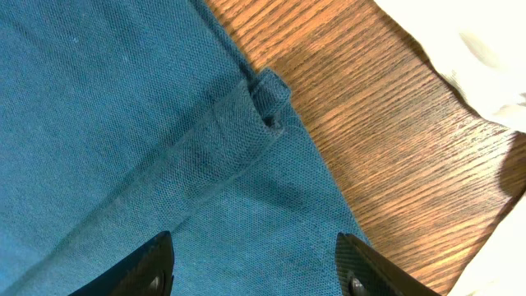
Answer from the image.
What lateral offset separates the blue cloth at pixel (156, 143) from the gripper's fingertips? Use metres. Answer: 0.050 metres left
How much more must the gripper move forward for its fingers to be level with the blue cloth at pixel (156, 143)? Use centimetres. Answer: approx. 4.5 centimetres
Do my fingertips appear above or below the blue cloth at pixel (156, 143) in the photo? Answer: below
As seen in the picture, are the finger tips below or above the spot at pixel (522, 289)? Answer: above
